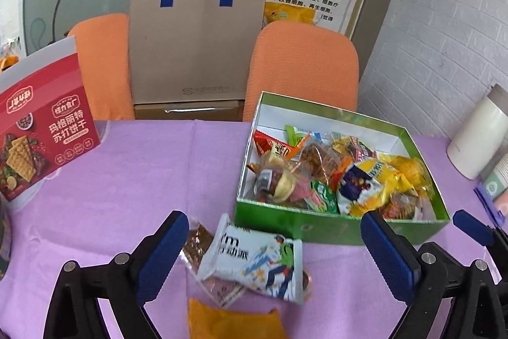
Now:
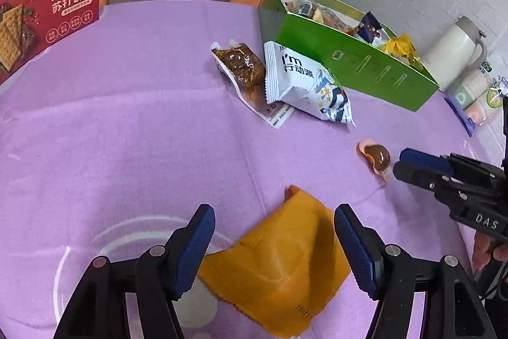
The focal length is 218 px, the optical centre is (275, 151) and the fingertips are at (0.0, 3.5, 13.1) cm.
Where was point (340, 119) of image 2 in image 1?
[282, 297]
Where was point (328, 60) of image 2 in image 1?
[295, 229]
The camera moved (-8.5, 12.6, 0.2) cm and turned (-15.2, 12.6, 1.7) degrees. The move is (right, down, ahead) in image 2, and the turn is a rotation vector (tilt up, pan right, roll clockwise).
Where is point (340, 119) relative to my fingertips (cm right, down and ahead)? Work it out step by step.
Match in image 1: (282, 297)
Lens distortion: too large to triangulate
Depth by eye ≈ 20.1 cm
Right of the camera ≈ 6.3 cm
Down from the camera ≈ -3.1 cm
Offset = (right, down, depth) − fingertips = (6.3, -3.1, 20.1) − (0.0, 3.5, 13.1) = (6.3, -6.6, 7.0) cm
Between the fingers? no
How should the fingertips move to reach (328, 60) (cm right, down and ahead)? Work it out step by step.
Match in image 1: (295, 229)
Lens distortion: too large to triangulate
Depth by eye ≈ 22.6 cm
Right of the camera ≈ 6.0 cm
Down from the camera ≈ -10.3 cm
Offset = (right, down, depth) − fingertips = (6.0, -10.3, 22.6) − (0.0, 3.5, 13.1) = (6.0, -13.8, 9.5) cm
Between the fingers? no
